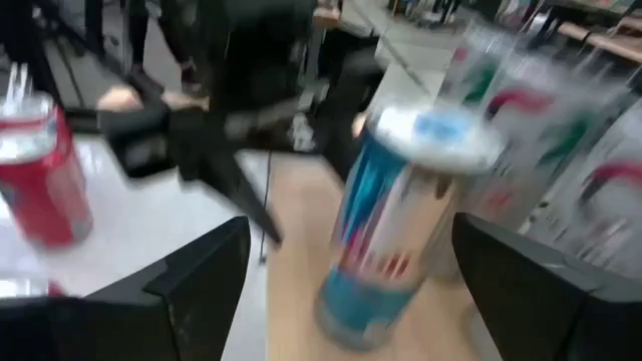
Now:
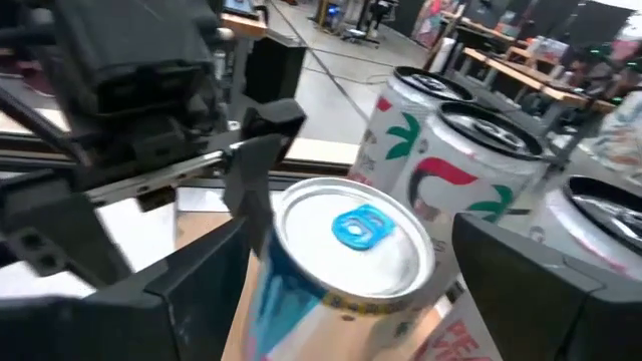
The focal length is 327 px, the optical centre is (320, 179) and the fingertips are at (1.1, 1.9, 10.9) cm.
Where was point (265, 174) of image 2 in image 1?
[350, 117]
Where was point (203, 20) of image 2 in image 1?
out of view
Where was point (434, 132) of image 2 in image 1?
[509, 73]
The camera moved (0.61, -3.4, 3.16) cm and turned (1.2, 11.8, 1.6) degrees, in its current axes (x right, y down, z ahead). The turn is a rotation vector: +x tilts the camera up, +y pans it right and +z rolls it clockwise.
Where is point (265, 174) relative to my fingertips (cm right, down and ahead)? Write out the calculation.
In image 1: (350, 117)
Lens distortion: small
With the camera's turn undone = (350, 117) rotated by (-1.2, -11.8, -1.6) degrees = (281, 124)
Shift in y = 124 − 174 = -50 px
Pixels from centre = 124 − 179 = -55 px
Depth = (focal length × move down − pixels from centre × move ahead) ÷ shift = (327 × (-3.4) − (-55) × 3.16) ÷ (-50) = (-1111.8 − (-173.8)) ÷ (-50) = -938 ÷ (-50) = 18.8 cm
Right of the camera = (x − centre x) × depth ÷ focal length = (265 − 320) × 18.8 ÷ 327 = -3.2 cm
Down from the camera = (y − centre y) × depth ÷ focal length = (174 − 179) × 18.8 ÷ 327 = -0.3 cm
From the fingertips = (right, down, depth) − fingertips = (-3.2, -0.3, 18.8) − (1.1, 1.9, 10.9) = (-4.3, -2.2, 7.9) cm
Between the fingers? no
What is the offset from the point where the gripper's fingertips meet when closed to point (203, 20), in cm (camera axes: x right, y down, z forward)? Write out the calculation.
In image 1: out of view, so can't triangulate
Depth ≈ 14.0 cm
Right of the camera = (x − centre x) × depth ÷ focal length = (203 − 320) × 14.0 ÷ 327 = -5.0 cm
Down from the camera = (y − centre y) × depth ÷ focal length = (20 − 179) × 14.0 ÷ 327 = -6.8 cm
From the fingertips = (right, down, depth) − fingertips = (-5.0, -6.8, 14.0) − (1.1, 1.9, 10.9) = (-6.1, -8.7, 3.1) cm
Between the fingers? no
